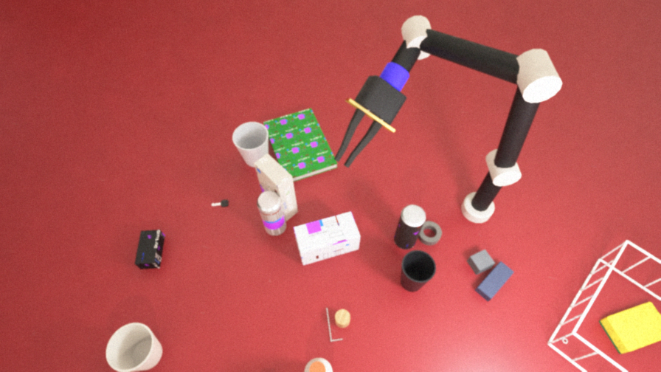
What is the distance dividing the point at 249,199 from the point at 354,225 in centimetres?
29.6

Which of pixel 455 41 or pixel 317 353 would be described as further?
pixel 317 353

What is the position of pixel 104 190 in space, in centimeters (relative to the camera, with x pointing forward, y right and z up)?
(107.3, -59.3, -1.1)

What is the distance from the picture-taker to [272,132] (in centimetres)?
114.5

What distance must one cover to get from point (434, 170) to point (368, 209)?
0.216 metres

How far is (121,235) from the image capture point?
3.295 feet

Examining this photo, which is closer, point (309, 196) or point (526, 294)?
point (526, 294)

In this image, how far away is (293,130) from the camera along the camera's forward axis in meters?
1.149

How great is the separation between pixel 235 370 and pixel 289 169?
0.493m

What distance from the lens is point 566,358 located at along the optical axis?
84.4 cm

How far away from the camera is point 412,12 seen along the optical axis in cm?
144.4

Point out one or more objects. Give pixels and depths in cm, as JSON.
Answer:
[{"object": "block", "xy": [494, 281], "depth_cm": 90.9}, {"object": "cup", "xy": [133, 348], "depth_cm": 85.9}, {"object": "box", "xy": [327, 238], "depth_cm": 91.2}]

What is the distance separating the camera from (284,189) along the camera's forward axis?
905mm

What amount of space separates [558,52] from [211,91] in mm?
1118

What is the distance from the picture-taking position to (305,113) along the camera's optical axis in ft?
3.875

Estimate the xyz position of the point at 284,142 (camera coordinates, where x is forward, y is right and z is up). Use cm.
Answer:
(112.6, -12.7, 11.9)

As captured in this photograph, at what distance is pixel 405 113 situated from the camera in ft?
3.941

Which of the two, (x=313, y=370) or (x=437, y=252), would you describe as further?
(x=437, y=252)
